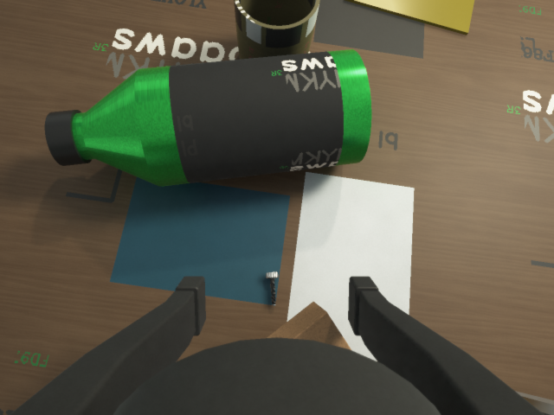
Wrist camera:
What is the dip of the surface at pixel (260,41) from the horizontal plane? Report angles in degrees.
90
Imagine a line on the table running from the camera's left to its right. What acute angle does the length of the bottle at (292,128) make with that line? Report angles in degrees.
8
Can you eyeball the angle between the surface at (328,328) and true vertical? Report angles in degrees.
66
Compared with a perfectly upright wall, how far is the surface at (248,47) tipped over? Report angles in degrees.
1
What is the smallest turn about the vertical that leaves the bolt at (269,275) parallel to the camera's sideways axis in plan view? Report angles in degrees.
86
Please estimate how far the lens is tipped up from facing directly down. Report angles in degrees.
16
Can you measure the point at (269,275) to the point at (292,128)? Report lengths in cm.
8.7
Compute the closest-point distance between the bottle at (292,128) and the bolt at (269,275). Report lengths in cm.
5.8
